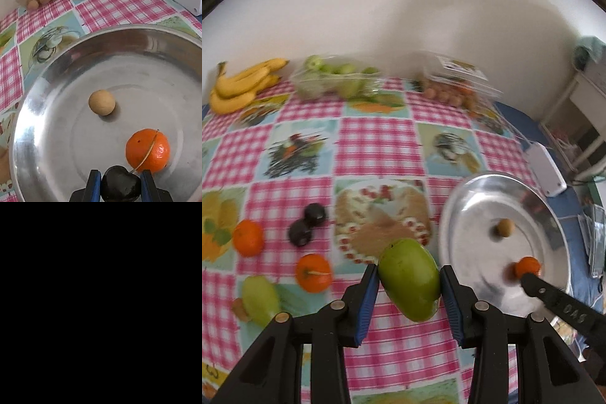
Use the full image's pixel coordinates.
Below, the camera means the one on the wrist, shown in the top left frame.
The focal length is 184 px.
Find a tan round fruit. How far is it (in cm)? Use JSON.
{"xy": [102, 102], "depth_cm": 16.7}
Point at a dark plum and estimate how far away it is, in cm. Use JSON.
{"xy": [121, 189], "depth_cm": 10.8}
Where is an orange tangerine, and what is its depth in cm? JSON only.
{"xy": [145, 149], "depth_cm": 13.4}
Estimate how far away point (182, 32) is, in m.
0.153
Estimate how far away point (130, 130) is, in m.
0.175
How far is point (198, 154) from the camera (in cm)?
15.0
